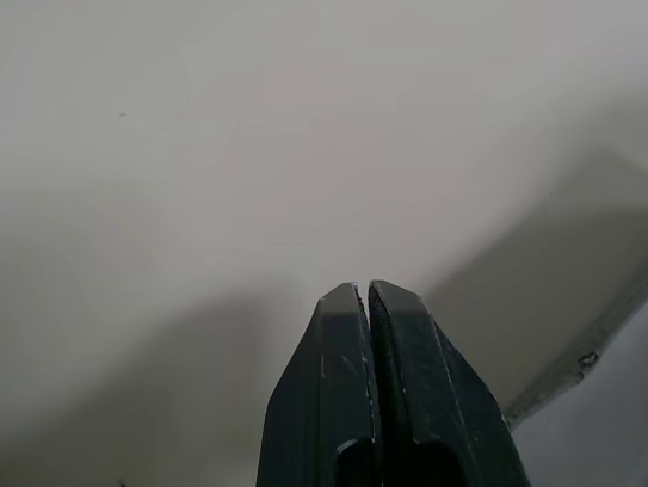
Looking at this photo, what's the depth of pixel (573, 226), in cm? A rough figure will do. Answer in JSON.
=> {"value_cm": 16}
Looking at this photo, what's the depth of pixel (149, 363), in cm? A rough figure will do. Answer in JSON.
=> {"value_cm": 12}
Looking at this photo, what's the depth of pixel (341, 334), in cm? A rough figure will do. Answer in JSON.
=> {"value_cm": 7}
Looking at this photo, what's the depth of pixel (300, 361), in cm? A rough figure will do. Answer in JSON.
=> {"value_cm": 7}
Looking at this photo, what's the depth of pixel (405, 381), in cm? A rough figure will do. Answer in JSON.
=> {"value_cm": 7}
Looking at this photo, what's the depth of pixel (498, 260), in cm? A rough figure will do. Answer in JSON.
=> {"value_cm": 15}
